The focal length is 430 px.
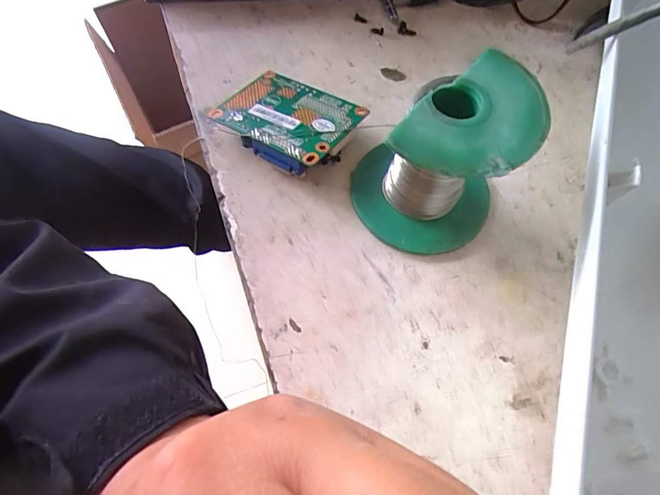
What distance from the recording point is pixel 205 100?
24.3 cm

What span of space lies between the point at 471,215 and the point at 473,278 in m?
0.033

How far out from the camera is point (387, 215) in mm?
214

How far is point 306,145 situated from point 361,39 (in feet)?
0.347

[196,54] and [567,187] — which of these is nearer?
[567,187]

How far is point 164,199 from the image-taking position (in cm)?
44.7

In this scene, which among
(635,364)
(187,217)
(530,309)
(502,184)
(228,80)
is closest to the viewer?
(635,364)

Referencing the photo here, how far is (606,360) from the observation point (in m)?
0.157

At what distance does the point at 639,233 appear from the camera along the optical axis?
17.5 cm

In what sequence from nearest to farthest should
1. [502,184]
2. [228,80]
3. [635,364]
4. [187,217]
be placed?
[635,364]
[502,184]
[228,80]
[187,217]

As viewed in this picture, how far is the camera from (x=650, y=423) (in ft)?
0.503

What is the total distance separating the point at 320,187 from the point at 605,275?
13.2 cm

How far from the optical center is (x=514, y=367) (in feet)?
0.613

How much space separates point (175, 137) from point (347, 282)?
60.7cm

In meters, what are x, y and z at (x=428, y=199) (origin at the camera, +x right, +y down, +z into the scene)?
(0.045, -0.022, 0.197)

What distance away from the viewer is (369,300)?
197 mm

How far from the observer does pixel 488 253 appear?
20.9 cm

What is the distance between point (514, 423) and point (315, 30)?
0.243 metres

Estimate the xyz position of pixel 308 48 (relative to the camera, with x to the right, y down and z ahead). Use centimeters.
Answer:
(-1.3, -12.2, 26.4)

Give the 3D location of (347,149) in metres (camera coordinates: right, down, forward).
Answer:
(0.009, -0.051, 0.227)

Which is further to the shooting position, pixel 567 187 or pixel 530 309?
pixel 567 187

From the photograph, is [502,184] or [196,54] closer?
[502,184]

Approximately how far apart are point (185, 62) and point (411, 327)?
0.200 metres
